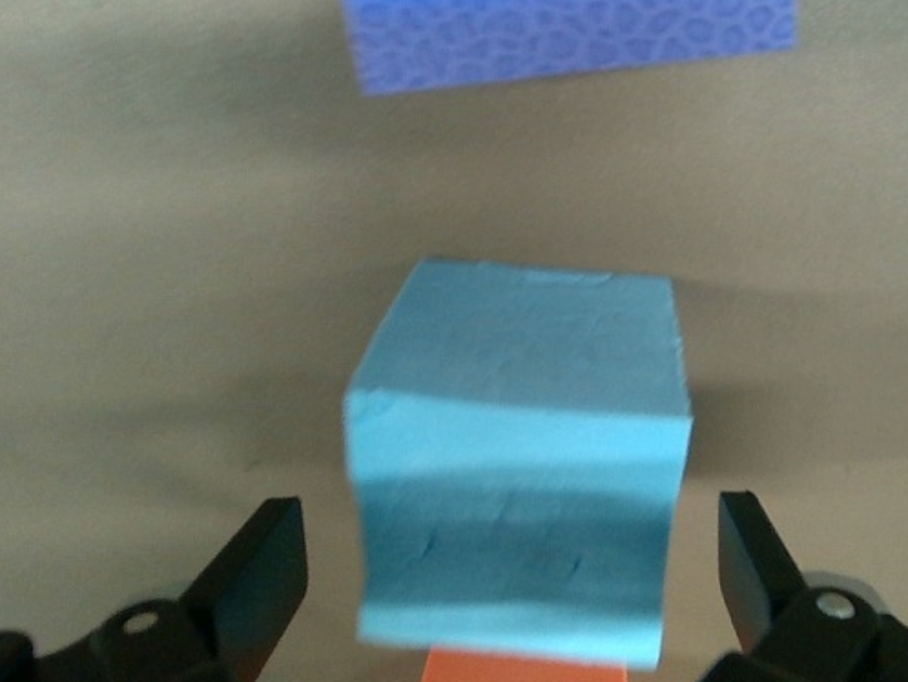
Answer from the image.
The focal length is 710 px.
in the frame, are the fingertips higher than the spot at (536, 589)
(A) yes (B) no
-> (A) yes
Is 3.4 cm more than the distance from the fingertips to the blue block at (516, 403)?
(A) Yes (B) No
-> (B) No
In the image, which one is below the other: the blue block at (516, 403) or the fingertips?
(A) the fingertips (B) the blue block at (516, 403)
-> (A) the fingertips
